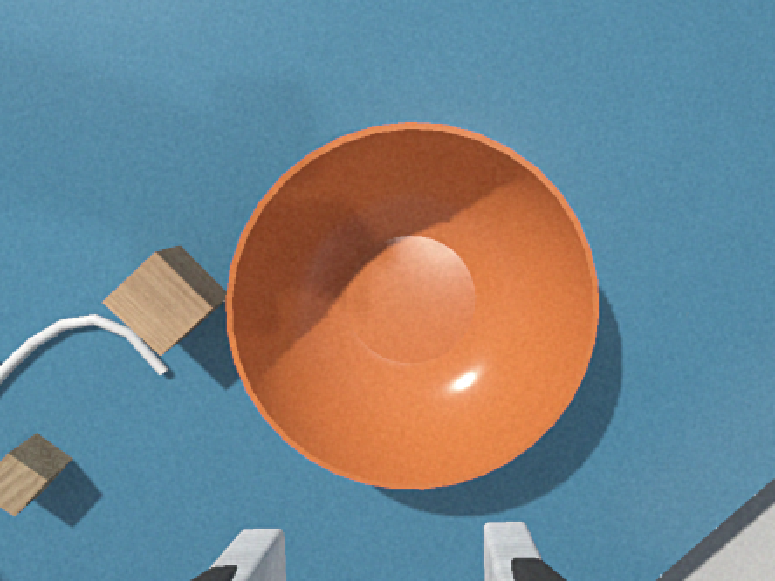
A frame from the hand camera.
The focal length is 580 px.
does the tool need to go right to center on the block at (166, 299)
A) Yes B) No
B)

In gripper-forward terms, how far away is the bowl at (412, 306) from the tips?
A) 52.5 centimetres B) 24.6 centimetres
B)

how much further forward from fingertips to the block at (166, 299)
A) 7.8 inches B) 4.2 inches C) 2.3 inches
A)

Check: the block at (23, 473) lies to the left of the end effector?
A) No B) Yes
B)

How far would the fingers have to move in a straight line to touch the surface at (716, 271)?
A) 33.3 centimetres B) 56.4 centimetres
A)

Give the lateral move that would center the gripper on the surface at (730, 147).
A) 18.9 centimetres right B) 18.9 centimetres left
A)

